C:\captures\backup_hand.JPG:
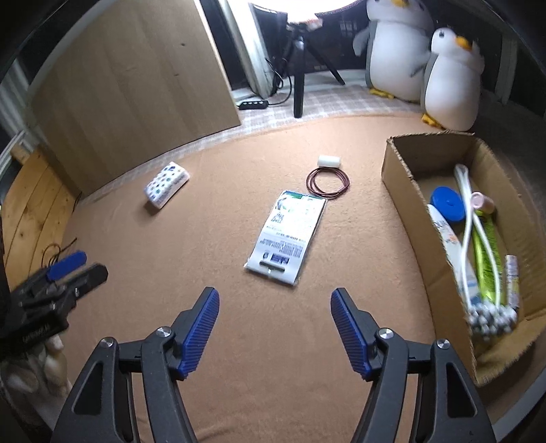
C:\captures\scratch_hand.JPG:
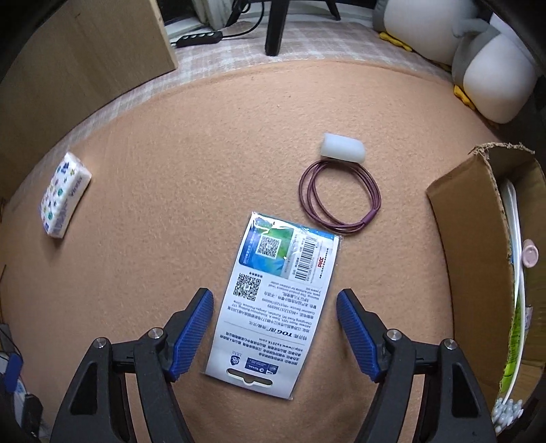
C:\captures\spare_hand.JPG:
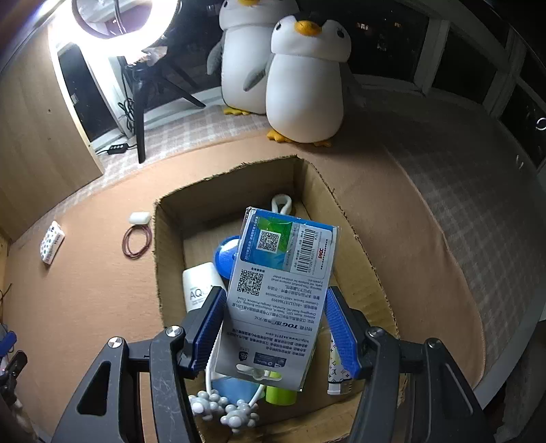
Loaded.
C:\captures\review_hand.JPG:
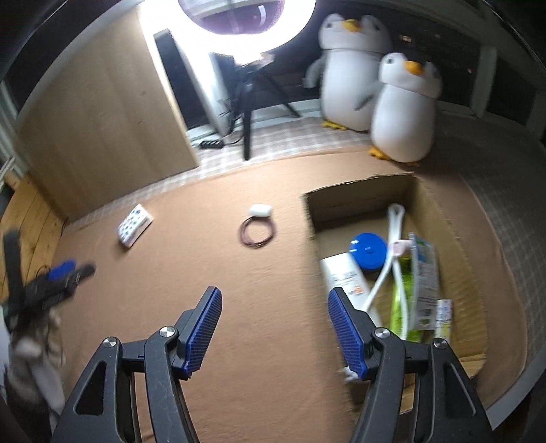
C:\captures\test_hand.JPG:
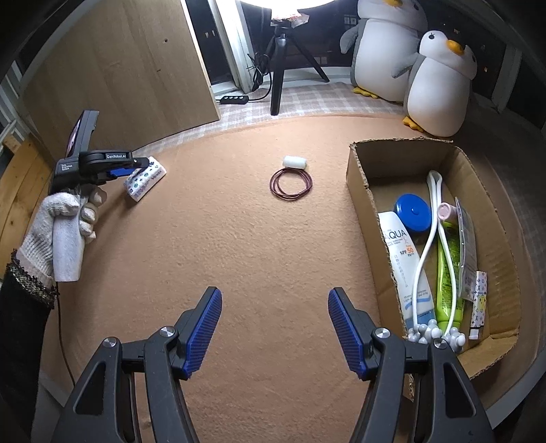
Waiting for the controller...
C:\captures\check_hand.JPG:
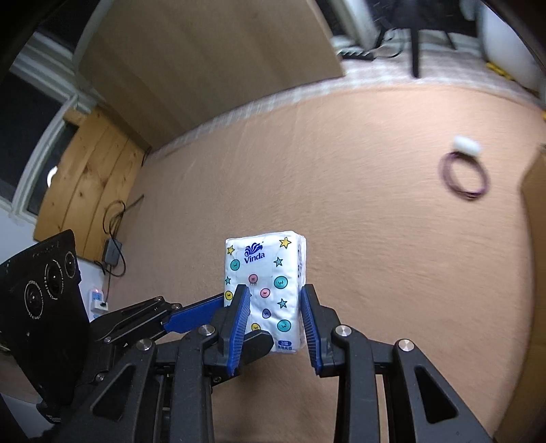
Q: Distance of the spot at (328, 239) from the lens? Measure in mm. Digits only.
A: 185
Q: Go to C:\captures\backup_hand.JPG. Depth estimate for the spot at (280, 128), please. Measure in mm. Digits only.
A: 338
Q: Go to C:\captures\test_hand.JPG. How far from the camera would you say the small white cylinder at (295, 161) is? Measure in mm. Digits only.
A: 269
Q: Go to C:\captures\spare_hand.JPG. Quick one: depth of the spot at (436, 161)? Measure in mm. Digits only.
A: 304
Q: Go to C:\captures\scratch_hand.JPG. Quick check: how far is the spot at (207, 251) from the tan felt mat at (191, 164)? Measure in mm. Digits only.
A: 66
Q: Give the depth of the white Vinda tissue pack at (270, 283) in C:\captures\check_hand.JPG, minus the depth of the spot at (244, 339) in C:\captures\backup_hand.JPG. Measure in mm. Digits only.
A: -73
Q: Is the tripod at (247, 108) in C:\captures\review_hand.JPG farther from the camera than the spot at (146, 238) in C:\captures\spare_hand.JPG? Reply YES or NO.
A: YES
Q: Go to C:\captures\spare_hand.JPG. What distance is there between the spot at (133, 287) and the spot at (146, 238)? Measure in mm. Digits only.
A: 69
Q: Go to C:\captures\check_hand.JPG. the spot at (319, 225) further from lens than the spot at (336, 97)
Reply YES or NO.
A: NO
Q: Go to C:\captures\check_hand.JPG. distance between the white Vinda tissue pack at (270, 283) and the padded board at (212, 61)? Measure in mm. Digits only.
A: 386
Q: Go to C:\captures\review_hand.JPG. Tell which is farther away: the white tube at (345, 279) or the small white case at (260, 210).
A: small white case
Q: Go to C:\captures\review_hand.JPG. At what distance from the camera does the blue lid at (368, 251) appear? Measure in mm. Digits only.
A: 237
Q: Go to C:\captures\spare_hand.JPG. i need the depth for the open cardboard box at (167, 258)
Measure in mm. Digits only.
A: 190
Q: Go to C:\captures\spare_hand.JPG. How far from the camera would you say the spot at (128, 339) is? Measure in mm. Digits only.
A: 190
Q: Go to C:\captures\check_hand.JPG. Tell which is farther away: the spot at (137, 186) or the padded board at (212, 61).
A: spot at (137, 186)
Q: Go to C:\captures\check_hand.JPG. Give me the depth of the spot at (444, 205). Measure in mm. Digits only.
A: 136
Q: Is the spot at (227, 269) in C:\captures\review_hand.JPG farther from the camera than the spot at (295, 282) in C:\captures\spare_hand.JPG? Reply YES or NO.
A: YES
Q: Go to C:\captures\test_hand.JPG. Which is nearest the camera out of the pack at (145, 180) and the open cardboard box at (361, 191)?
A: open cardboard box
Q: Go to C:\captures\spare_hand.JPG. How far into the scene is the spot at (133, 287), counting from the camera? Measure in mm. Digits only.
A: 220
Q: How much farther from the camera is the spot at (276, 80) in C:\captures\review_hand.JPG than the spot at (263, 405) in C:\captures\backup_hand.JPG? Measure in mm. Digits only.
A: 263
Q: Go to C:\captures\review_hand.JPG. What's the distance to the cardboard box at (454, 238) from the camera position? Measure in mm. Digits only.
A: 182
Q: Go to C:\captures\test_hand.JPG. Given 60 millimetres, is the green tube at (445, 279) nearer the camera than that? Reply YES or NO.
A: NO
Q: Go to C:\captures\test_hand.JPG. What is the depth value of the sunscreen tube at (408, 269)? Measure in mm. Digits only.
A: 165
